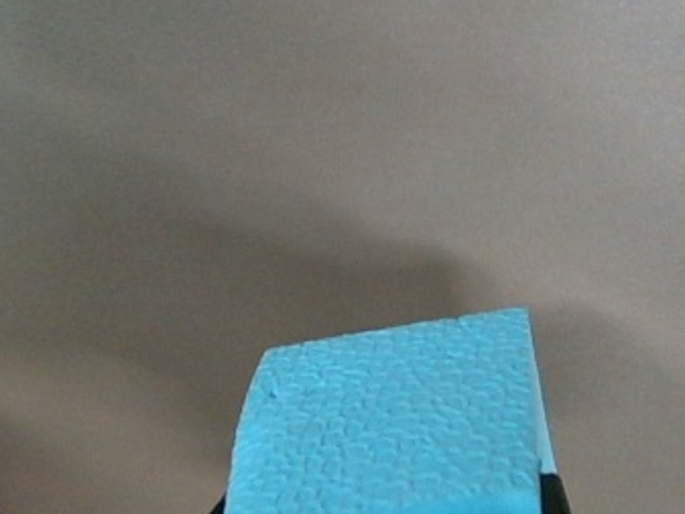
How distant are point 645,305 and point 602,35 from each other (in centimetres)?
6.9

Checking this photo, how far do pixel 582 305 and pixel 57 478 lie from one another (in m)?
0.17

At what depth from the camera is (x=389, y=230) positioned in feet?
0.65

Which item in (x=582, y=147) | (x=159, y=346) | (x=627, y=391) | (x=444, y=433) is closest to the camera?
(x=444, y=433)

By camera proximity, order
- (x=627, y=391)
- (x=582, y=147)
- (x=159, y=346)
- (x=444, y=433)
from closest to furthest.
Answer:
(x=444, y=433) < (x=582, y=147) < (x=627, y=391) < (x=159, y=346)

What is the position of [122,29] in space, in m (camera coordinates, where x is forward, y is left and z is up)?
(0.193, 0.052, 0.054)

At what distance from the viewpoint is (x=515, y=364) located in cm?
14.3

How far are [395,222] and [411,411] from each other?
0.07 meters

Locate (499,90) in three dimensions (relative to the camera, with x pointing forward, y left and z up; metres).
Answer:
(0.179, -0.037, 0.039)

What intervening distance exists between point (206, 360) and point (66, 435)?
54 mm

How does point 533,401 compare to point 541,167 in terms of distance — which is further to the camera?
point 541,167

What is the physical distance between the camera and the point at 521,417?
0.426 feet

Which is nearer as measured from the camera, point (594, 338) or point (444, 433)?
point (444, 433)

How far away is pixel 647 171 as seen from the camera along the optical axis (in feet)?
0.59

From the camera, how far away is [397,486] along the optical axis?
120mm

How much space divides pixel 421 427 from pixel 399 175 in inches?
3.05

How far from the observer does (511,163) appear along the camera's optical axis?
0.608 feet

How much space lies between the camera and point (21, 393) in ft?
0.80

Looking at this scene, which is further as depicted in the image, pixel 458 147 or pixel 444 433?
pixel 458 147

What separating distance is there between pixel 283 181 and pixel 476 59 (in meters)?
0.06

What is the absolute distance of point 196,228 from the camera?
210 mm

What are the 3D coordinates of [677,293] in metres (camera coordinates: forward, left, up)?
(0.189, -0.084, -0.009)

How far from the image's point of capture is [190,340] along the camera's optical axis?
224 mm
